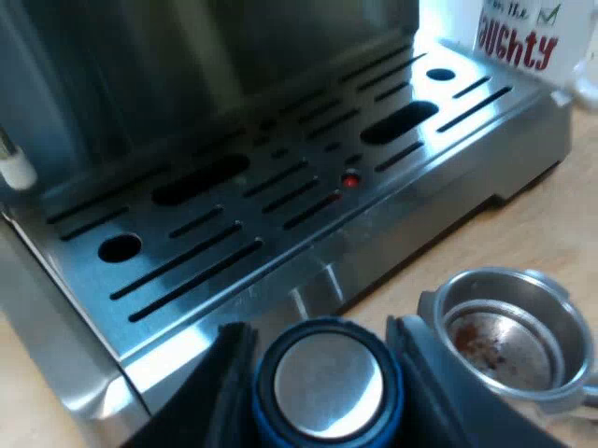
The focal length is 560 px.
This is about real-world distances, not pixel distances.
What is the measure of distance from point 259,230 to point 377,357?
167mm

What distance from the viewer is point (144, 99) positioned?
0.954 feet

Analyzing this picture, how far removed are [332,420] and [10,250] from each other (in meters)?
0.217

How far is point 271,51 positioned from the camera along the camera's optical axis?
33.0 cm

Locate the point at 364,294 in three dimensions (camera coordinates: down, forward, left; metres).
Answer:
(0.031, 0.307, -0.031)

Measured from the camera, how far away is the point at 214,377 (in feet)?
0.302

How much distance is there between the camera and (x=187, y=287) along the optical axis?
0.792 ft

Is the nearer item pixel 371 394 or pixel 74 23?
pixel 371 394

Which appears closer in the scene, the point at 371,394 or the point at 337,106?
the point at 371,394

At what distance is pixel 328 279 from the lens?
25.6 cm

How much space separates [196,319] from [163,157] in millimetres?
113

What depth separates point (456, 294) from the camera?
8.93 inches

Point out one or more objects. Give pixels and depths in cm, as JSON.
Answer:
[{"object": "blue tamper", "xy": [327, 381], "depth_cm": 9.7}]

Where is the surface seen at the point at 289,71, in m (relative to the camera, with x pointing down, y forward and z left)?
(-0.102, 0.347, 0.011)

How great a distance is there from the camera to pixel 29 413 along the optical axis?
26.3cm

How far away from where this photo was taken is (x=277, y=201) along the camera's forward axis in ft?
0.908

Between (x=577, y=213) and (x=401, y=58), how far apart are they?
14.7cm
